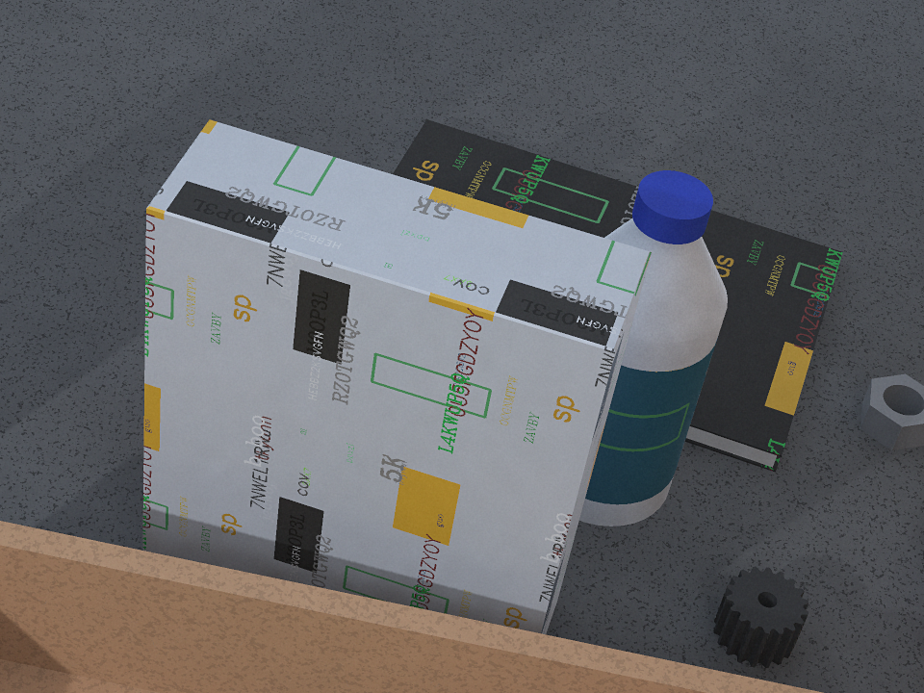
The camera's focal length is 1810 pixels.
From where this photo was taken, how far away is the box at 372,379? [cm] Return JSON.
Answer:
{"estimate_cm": 63.7}
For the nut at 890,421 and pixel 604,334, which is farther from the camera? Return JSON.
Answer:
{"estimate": "nut at 890,421"}
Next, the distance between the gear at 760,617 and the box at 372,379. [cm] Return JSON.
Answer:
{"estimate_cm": 21.7}
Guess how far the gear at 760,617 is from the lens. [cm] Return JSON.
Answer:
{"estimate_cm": 75.0}
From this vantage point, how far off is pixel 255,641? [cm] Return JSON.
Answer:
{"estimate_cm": 67.8}
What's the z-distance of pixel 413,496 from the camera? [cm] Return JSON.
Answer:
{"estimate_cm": 67.1}
